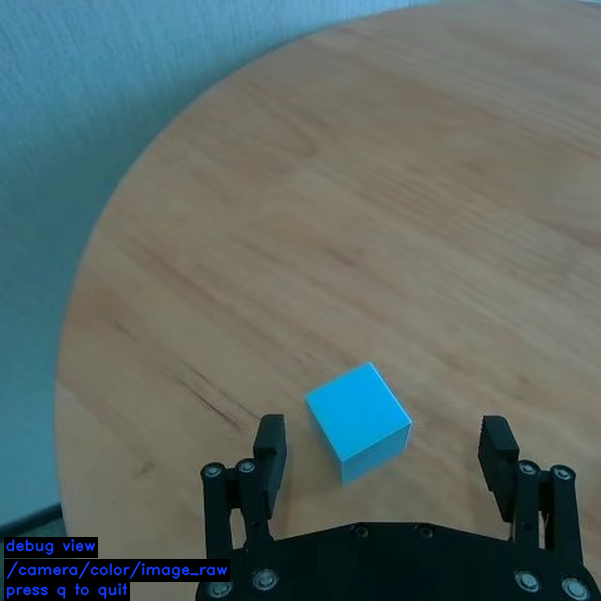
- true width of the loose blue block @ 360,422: 0.03 metres
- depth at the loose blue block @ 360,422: 0.18 metres
